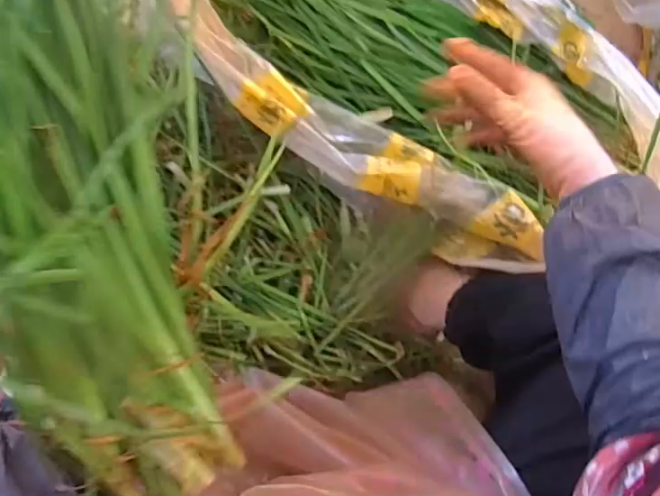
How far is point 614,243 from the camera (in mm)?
308

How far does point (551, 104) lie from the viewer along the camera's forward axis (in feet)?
1.12

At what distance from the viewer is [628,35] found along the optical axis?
2.539 ft

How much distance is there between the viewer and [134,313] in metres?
0.24

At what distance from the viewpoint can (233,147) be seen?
2.209ft

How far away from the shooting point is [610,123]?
0.59 m

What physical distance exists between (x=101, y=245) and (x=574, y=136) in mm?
292

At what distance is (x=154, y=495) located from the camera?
266 millimetres

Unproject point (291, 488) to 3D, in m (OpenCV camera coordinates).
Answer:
(-0.015, 0.105, 0.225)

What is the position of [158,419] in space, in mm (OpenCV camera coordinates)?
(-84, 87, 259)

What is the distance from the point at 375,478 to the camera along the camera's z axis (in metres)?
0.40

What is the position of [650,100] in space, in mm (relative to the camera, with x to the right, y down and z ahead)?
(329, -143, 479)

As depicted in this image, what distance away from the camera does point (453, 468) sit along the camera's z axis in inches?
17.21
